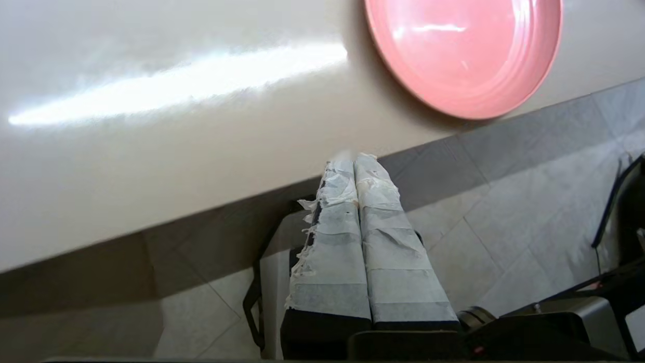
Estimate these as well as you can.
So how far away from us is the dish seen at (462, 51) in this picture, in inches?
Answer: About 12.7 inches.
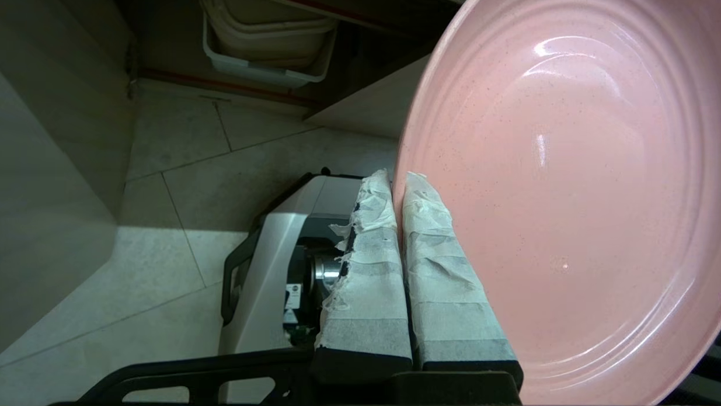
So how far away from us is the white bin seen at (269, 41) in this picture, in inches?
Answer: About 27.5 inches.
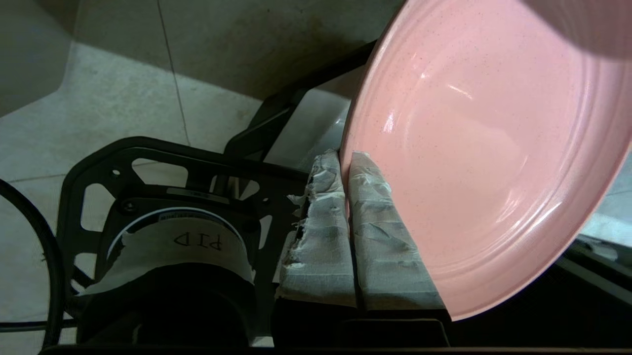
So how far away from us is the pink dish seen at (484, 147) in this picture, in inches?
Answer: About 7.6 inches.
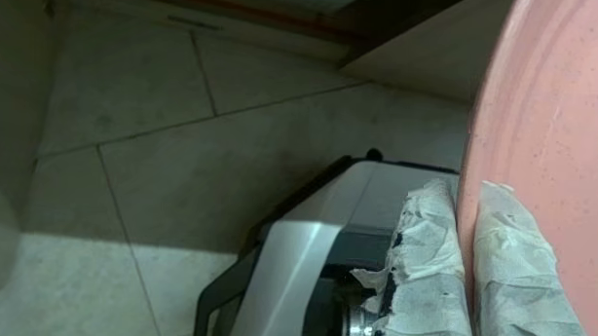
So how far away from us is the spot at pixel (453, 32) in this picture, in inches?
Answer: About 27.3 inches.
